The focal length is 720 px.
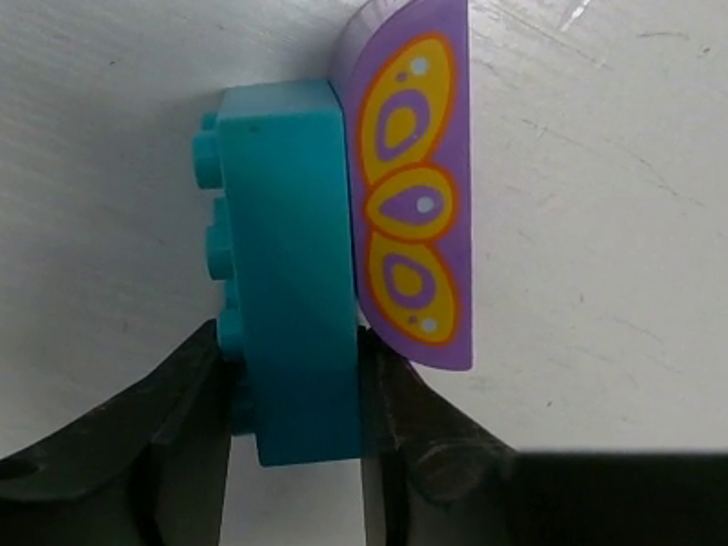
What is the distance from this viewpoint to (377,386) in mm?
109

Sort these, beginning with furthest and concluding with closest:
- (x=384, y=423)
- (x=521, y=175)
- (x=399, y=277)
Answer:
(x=521, y=175)
(x=399, y=277)
(x=384, y=423)

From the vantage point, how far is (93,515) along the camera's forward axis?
0.065m

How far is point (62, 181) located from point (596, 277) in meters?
0.115

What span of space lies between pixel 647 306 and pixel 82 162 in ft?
0.419

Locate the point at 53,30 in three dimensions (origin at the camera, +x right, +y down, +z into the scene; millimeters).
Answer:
(-55, -43, 123)

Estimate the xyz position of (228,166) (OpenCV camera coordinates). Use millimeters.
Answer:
(-20, -16, 106)

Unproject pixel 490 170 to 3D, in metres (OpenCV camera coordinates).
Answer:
(0.026, -0.021, 0.149)

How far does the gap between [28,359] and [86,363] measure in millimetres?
12

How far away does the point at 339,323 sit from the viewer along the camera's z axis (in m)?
0.118

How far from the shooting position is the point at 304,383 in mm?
121

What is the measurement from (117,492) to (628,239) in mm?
126

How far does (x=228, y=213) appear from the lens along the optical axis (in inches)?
4.29

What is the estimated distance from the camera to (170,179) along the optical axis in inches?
5.39

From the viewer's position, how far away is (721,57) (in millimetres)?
150

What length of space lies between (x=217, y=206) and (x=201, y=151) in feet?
0.036

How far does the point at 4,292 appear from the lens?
0.455 ft

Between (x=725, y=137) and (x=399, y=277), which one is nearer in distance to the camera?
(x=399, y=277)

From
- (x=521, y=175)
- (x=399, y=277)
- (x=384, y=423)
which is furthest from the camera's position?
(x=521, y=175)

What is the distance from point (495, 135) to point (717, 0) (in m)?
0.051

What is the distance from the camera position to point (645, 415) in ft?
0.595

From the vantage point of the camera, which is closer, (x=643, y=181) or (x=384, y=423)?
(x=384, y=423)

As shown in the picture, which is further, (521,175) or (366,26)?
(521,175)
